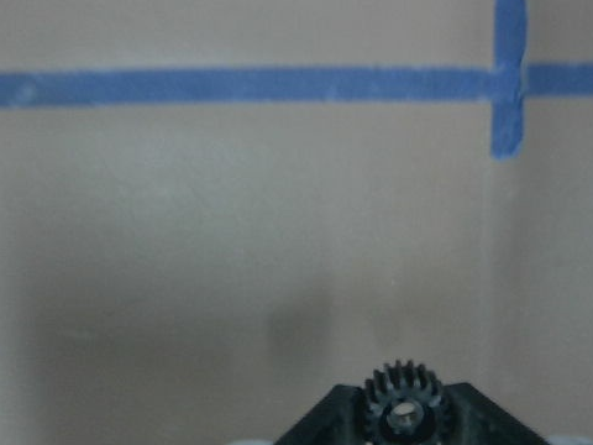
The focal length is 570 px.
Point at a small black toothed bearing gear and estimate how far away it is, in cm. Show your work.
Pixel: (408, 419)
Opposite edges: (365, 411), (450, 411)
Span in the image = 450 - 365 = 85 px
Actual span ≈ 2.1 cm
Depth = focal length * actual span / span in the image = 570 * 2.1 / 85 = 14.1 cm
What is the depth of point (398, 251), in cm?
19.0
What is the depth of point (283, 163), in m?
0.186
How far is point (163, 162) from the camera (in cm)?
18.5
